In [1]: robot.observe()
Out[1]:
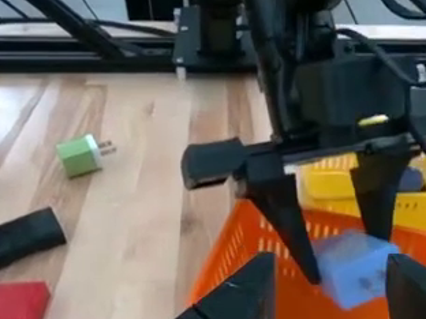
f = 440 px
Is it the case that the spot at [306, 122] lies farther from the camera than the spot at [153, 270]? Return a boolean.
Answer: false
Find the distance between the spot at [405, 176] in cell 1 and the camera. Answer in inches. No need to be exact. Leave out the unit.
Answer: 15
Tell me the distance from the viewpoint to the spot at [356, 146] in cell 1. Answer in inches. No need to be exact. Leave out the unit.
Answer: 11
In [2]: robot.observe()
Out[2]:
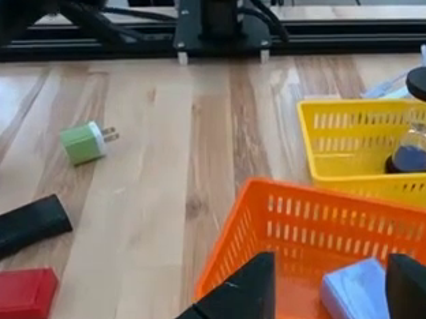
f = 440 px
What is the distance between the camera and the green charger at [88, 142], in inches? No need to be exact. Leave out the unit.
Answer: 17
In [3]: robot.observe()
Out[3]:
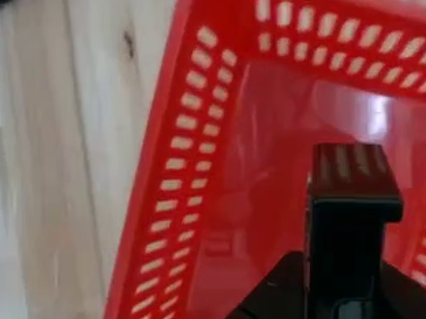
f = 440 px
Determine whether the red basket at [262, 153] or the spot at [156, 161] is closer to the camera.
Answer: spot at [156, 161]
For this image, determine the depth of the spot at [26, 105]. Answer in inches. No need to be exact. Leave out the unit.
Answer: 8
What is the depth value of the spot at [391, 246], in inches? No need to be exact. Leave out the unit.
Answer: 7
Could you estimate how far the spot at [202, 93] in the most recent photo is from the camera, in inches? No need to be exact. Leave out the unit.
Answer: 6
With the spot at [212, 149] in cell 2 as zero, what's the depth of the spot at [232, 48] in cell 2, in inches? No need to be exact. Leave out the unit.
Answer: 5
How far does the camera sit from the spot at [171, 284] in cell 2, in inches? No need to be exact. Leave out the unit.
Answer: 13
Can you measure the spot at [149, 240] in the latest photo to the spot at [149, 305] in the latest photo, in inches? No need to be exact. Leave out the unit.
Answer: 1
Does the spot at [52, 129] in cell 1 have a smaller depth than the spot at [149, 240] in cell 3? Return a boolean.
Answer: false
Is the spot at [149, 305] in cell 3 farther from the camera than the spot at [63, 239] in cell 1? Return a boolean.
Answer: false
